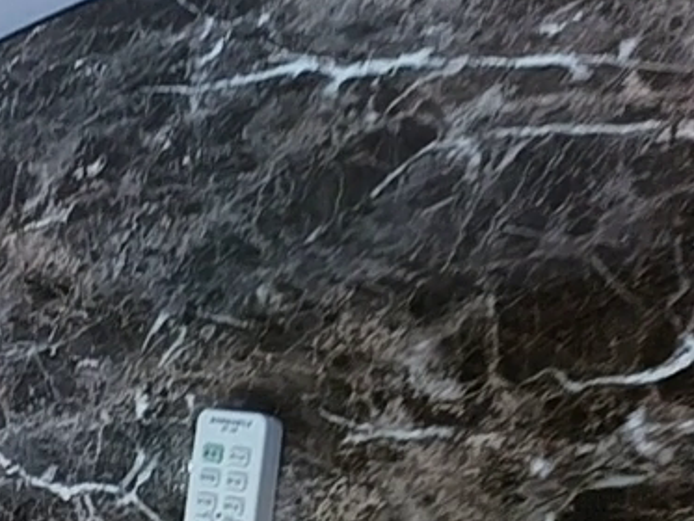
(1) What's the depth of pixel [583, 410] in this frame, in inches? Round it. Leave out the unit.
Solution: 10
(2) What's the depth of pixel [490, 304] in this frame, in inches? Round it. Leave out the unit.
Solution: 11
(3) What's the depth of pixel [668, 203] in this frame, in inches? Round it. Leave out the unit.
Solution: 10
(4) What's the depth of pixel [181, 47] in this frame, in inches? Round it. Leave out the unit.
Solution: 16
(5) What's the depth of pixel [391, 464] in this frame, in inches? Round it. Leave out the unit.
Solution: 10
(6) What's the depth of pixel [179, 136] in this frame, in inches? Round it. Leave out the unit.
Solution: 15
